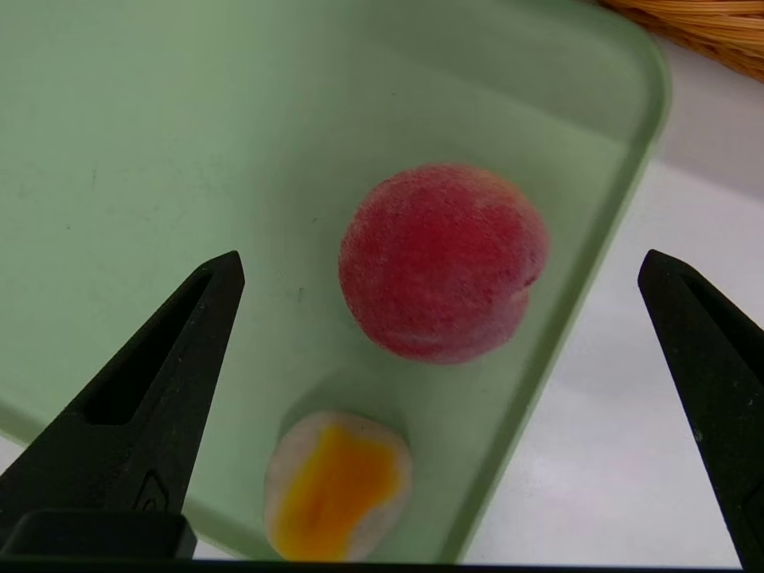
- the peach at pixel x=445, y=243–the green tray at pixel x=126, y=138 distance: 17.2 cm
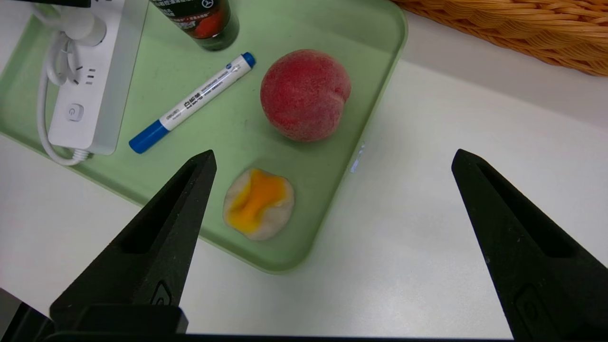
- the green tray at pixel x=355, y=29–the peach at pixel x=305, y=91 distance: 12.0 cm
